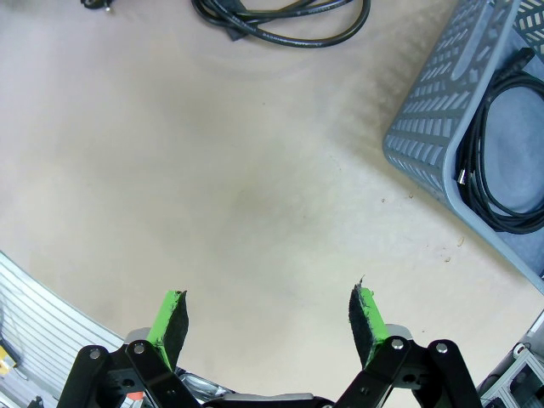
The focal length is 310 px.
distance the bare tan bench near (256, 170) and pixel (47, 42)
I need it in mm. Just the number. 257
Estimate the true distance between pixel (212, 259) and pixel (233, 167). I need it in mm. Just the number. 87
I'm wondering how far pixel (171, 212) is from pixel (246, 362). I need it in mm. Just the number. 184
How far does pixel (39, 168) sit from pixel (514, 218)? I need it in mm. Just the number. 497
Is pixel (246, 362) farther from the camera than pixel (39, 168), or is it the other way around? pixel (246, 362)
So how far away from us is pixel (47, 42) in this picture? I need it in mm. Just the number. 215
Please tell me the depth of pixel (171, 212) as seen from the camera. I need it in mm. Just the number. 262
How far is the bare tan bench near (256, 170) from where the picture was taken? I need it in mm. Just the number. 250
